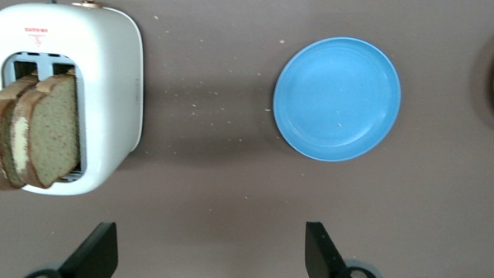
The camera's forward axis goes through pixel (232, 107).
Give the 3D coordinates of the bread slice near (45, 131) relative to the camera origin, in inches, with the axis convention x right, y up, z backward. -7.2, -0.9, -12.3
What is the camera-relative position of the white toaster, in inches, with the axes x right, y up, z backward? -7.6, 2.9, -13.2
